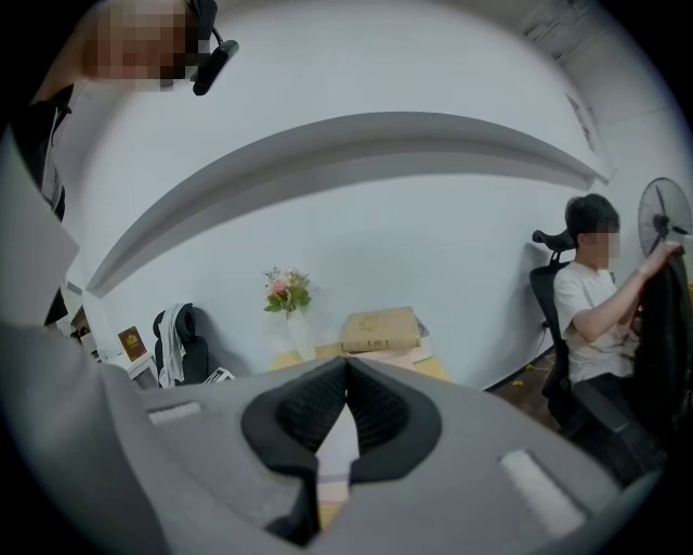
distance from camera to the surface at <355, 293>? Write numbers in words.
sixty-two centimetres
How far is the surface at <315, 152> from where the picture was taken? Write numbers in words.
fifty-two centimetres
Any idea how far the surface at <207, 267> is from the surface at <315, 152>? Write numbers in words.
sixty-six centimetres
Depth of the surface at <448, 260> from the viewer? Write numbers in words.
fifty-nine centimetres
At what distance from the camera does the surface at <413, 153> appear? Write numbers in words.
fifty-two centimetres
Tell me the distance between the camera and the surface at <236, 243>. Write numbers in words.
fifty-eight centimetres
the depth at the surface at <207, 267>? Write numbers in words.
sixty centimetres
